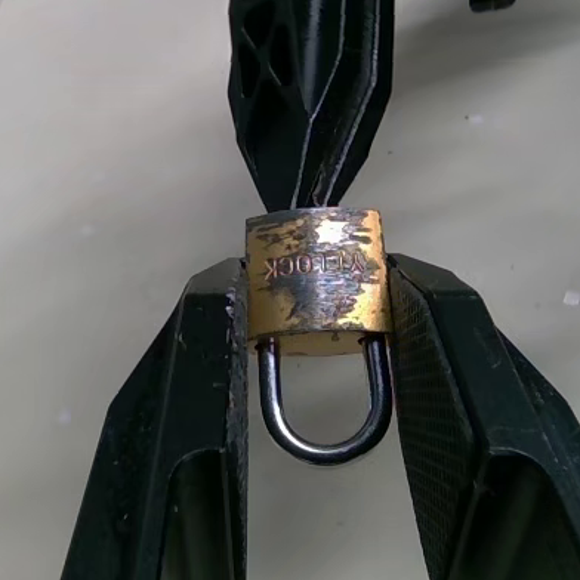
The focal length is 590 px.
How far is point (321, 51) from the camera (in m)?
0.103
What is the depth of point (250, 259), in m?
0.097
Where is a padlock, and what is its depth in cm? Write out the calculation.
Pixel: (317, 272)
Endpoints: (319, 207), (319, 463)
Apparent size = 463 - 207 = 256 px
True size: about 4.0 cm
Depth = focal length * true size / apparent size = 590 * 4.0 / 256 = 9.2 cm
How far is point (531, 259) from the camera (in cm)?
20.2
